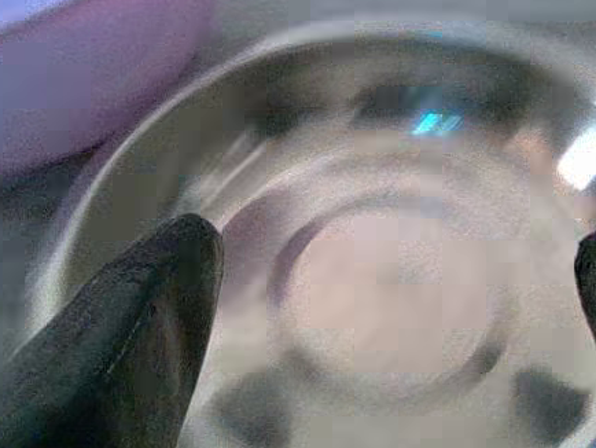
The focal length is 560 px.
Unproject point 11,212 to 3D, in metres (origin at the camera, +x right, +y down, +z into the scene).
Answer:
(-0.081, -0.003, 0.167)

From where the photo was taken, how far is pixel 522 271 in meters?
0.135

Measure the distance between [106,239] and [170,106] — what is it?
0.125ft

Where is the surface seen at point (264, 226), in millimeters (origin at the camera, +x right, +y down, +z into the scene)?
(-9, 1, 156)

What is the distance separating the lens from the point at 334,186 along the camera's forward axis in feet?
0.527

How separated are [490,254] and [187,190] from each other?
84mm

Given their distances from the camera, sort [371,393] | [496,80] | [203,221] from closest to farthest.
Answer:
[203,221] < [371,393] < [496,80]

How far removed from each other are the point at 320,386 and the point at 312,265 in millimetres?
32

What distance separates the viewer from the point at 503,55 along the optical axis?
0.481 ft

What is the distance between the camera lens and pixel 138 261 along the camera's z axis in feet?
0.255

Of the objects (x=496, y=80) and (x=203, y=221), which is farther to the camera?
(x=496, y=80)

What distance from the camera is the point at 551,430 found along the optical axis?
11.2 cm

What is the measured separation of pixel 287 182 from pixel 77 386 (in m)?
0.110

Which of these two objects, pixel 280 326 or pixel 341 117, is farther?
pixel 341 117

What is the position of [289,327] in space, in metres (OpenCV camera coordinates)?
(-0.002, 0.025, 0.136)

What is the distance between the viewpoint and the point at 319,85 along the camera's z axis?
0.529ft

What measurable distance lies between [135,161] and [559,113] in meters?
0.113

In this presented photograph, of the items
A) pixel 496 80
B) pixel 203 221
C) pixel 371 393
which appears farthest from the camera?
pixel 496 80

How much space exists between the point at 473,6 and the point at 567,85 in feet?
0.248

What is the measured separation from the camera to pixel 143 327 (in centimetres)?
6.8

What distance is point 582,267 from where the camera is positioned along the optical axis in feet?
0.318

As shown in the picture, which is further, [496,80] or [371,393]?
[496,80]

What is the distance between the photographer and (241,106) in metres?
0.159
